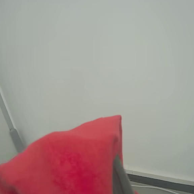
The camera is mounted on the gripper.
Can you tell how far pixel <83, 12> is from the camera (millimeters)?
Depth: 564 mm.
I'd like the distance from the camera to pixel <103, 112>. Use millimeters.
I'd estimate 664 mm.
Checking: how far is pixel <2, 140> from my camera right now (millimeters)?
I'd estimate 825 mm.
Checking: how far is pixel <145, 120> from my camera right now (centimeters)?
Roughly 60.8 cm from the viewpoint.
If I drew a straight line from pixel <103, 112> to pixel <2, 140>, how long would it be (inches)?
approx 22.4 in
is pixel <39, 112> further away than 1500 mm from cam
No
